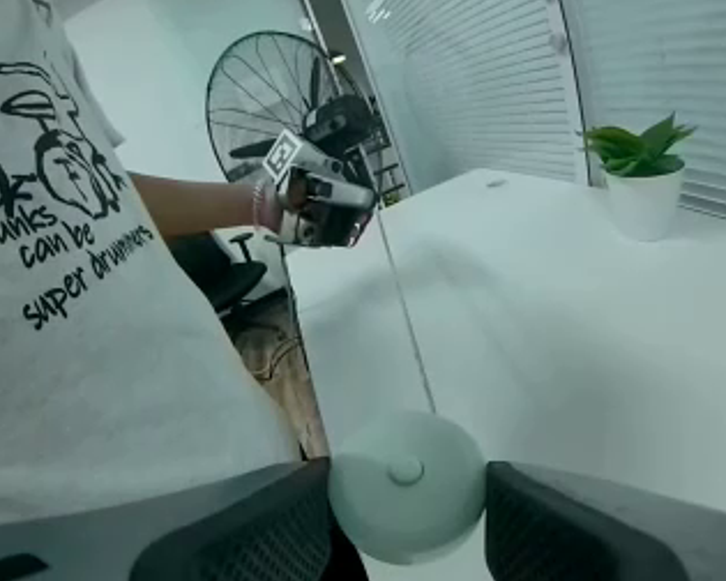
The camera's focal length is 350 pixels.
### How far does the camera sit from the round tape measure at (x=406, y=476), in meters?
around 0.100 metres

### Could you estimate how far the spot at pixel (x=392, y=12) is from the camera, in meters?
around 1.016 metres

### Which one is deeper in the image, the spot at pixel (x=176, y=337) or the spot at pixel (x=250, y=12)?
the spot at pixel (x=250, y=12)

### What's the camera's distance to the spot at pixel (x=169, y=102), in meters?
around 2.060 metres

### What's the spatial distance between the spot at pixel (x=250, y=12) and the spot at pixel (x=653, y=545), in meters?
around 2.842 metres

